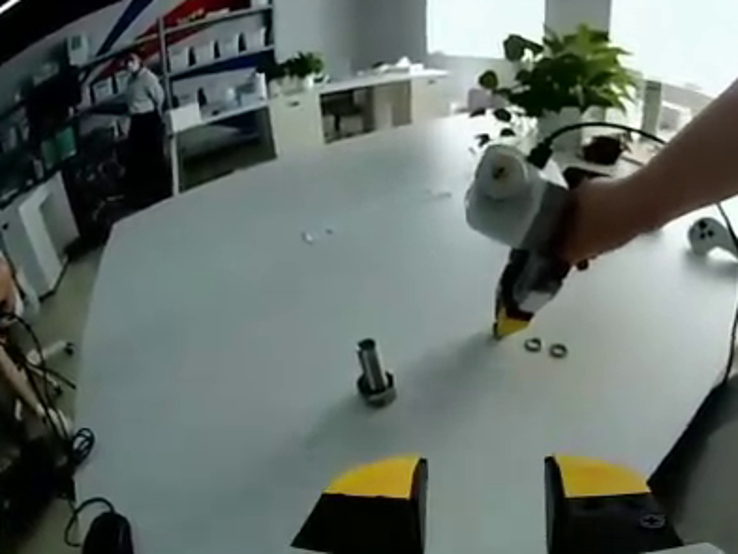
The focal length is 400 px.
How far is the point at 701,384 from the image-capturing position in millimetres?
278

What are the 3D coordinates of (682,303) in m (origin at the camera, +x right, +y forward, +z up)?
(0.380, 0.378, -0.032)

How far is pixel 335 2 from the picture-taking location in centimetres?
468.9

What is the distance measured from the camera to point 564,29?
214.4cm

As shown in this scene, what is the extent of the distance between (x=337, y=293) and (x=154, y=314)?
29.6 centimetres

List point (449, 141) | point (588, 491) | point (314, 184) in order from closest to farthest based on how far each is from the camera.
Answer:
point (588, 491) → point (314, 184) → point (449, 141)

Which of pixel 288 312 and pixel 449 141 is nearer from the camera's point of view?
pixel 288 312

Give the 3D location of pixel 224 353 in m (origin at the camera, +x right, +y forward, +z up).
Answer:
(-0.176, 0.449, -0.087)

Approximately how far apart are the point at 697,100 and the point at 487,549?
2.625 meters

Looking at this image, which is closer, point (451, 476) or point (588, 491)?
point (588, 491)

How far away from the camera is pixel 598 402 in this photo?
30.0cm

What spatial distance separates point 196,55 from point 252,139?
4.719 feet

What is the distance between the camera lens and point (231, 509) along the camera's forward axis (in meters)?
0.282

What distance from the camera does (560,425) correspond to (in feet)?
0.959

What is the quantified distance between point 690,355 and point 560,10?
2.806 metres

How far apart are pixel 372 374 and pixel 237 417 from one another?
15.1 cm

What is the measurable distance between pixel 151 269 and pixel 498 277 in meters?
0.615

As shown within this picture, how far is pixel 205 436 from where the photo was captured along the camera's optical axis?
35.1 centimetres

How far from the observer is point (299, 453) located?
1.056 ft

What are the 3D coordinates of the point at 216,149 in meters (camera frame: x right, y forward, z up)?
(-2.107, 4.860, 1.635)

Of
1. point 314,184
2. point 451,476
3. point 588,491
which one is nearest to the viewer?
point 588,491

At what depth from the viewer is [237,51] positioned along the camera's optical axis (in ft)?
14.596

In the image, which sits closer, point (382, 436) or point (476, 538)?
point (476, 538)
